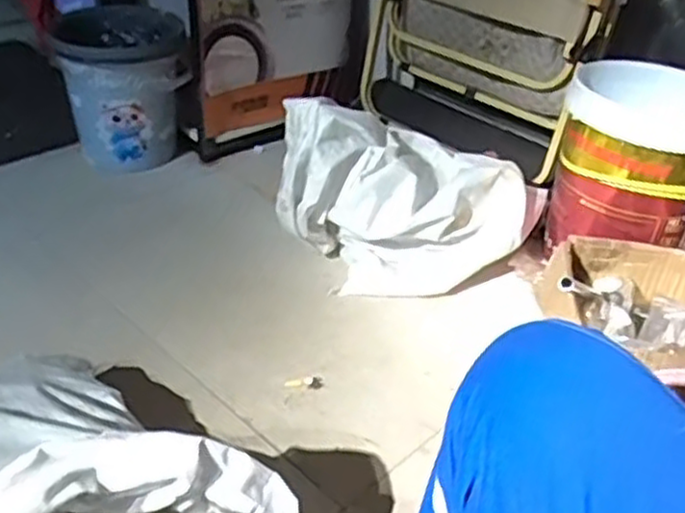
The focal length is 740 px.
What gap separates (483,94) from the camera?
61.80 inches

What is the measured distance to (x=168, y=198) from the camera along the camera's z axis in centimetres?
147.0

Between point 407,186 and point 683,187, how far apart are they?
0.44 meters

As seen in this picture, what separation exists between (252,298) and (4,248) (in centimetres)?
43.9

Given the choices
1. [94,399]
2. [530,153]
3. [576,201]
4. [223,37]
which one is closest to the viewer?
[94,399]

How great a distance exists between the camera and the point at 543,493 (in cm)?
37.2

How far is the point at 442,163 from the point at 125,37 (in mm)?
679

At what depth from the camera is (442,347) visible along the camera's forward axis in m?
1.20

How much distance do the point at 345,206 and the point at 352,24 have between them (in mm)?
587

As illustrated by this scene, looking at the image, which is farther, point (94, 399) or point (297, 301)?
point (297, 301)

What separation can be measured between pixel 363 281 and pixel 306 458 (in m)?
0.38

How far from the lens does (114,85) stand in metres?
1.36

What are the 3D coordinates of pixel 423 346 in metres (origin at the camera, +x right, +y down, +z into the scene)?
(0.131, 0.146, 1.195)

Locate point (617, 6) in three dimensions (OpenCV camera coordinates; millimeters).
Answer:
(489, -445, 1292)

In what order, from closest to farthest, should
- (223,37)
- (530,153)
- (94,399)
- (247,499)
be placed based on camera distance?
(247,499) < (94,399) < (223,37) < (530,153)

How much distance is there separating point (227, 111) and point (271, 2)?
23.4cm

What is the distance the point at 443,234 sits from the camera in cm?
124.2

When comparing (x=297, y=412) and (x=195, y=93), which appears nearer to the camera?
(x=297, y=412)

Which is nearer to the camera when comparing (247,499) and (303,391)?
(247,499)

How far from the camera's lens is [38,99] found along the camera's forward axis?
1.63 meters

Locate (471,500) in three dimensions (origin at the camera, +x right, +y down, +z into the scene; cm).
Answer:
(7.2, 13.6, 41.3)

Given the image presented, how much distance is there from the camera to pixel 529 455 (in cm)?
37.9

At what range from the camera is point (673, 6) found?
138.9cm
